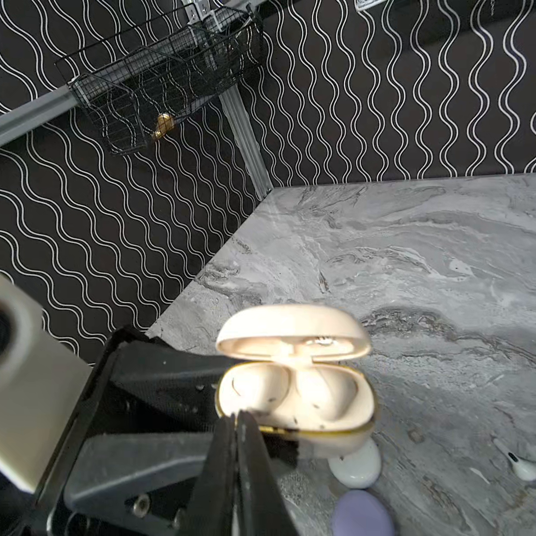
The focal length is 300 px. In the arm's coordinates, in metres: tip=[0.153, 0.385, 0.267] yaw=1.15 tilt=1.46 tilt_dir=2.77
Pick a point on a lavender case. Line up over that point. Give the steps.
Lavender case: pixel (362, 514)
Spot straight below the gripper: below the picture
Gap right in the picture: about 0.013 m
Gap up in the picture: about 0.046 m
Picture right, in the arm's axes = (cos(yaw), sin(yaw)) = (cos(1.15), sin(1.15)) = (0.408, 0.913)
Picture up, in the arm's axes = (-sin(yaw), cos(yaw)) = (-0.913, 0.408)
Move = gap right * picture right + gap up * picture up = 0.013 * (0.408, 0.913) + 0.046 * (-0.913, 0.408) = (-0.037, 0.031) m
New position = tip + move = (0.153, 0.385) + (-0.037, 0.031) = (0.116, 0.416) m
Length of the move = sqrt((-0.037)^2 + 0.031^2) = 0.048 m
Lined up before moving (within 0.02 m)? 0.048 >= 0.02, so no
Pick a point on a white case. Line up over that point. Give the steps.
White case: pixel (295, 332)
Spot straight below the gripper: below the picture
Gap right in the picture: about 0.027 m
Gap up in the picture: about 0.018 m
Picture right, in the arm's axes = (cos(yaw), sin(yaw)) = (cos(1.15), sin(1.15)) = (0.408, 0.913)
Picture up, in the arm's axes = (-sin(yaw), cos(yaw)) = (-0.913, 0.408)
Move = gap right * picture right + gap up * picture up = 0.027 * (0.408, 0.913) + 0.018 * (-0.913, 0.408) = (-0.005, 0.032) m
New position = tip + move = (0.153, 0.385) + (-0.005, 0.032) = (0.148, 0.417) m
Length of the move = sqrt((-0.005)^2 + 0.032^2) = 0.032 m
Lined up before moving (within 0.02 m)? 0.032 >= 0.02, so no
